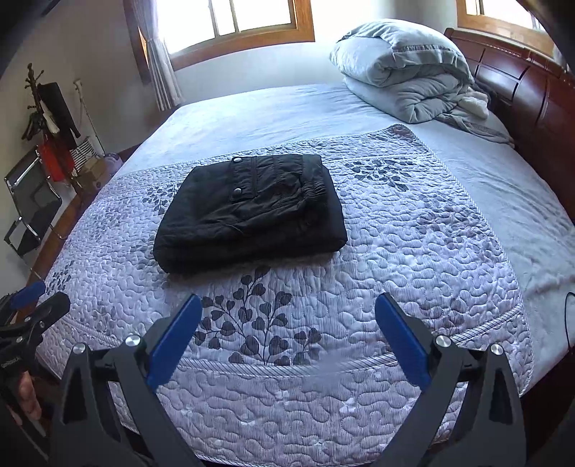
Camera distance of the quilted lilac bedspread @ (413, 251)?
About 0.339 m.
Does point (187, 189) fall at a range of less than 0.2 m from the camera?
No.
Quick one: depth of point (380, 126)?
About 0.702 m.
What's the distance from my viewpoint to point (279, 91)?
About 1.194 m.
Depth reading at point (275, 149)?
About 0.671 m.
